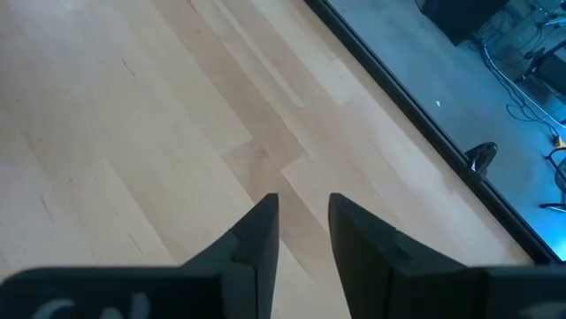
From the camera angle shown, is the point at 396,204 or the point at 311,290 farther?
the point at 396,204

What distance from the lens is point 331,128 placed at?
390 millimetres

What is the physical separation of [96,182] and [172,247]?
94mm

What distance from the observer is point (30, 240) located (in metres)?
0.23

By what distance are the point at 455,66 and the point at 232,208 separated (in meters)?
2.51

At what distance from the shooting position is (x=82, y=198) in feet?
0.84

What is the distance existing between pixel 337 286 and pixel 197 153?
0.20 m

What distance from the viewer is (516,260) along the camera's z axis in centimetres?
38.6

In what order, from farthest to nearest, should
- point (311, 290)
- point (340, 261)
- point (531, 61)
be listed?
point (531, 61) → point (311, 290) → point (340, 261)

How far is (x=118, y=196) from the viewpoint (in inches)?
10.50

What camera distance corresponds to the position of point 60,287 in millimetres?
34

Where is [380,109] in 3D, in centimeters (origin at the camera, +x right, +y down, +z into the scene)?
(15.5, -7.8, 43.9)

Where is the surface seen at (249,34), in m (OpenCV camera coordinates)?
(-0.044, -0.187, 0.425)

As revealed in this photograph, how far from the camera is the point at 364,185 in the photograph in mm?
363

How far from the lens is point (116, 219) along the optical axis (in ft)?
0.84

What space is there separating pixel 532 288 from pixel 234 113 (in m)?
0.34

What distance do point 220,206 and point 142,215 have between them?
7.3 cm

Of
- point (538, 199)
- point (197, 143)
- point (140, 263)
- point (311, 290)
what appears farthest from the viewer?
point (538, 199)

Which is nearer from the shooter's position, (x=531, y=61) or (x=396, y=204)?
(x=396, y=204)

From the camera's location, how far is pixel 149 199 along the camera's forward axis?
274 mm

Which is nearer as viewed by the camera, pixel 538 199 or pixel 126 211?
pixel 126 211

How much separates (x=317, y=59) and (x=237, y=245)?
1.395 feet

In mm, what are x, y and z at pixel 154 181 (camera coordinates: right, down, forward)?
(-124, 21, 283)
